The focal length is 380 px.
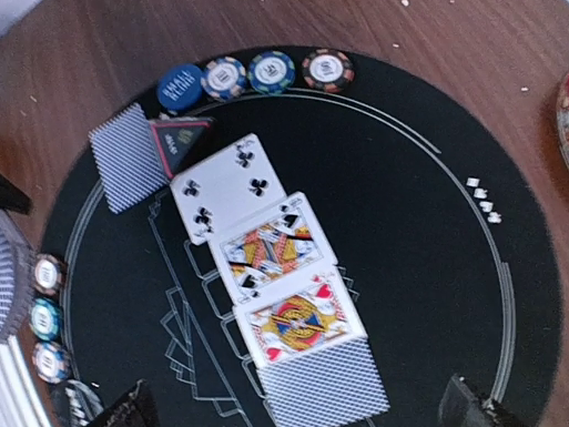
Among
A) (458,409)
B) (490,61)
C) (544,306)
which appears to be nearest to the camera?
(458,409)

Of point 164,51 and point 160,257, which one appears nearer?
point 160,257

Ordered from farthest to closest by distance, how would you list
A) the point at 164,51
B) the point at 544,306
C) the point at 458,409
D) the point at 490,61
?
the point at 164,51 → the point at 490,61 → the point at 544,306 → the point at 458,409

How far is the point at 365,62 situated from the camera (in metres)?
0.30

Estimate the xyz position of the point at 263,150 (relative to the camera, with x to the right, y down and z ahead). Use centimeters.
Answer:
(-1.7, -5.1, 30.3)

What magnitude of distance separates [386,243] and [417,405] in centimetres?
12.7

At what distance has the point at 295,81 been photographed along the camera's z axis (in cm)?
30.9

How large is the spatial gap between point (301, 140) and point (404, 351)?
0.18 meters

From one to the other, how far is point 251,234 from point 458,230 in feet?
0.52

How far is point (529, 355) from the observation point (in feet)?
0.77

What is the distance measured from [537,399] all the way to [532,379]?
1.9 cm

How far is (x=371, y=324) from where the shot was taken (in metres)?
0.27

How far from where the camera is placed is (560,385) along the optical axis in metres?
0.23

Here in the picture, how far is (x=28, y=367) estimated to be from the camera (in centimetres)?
31.8

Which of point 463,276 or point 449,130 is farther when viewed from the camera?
point 449,130

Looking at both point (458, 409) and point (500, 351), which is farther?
point (500, 351)

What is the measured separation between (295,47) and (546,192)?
0.822ft

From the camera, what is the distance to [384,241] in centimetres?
27.3

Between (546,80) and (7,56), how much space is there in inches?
26.36

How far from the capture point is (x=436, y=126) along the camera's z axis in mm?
280

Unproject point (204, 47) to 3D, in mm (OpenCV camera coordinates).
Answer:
(-79, -162, 338)

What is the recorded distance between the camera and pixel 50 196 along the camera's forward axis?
13.58 inches

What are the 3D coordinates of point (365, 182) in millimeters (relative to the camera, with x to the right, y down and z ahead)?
(62, -24, 283)
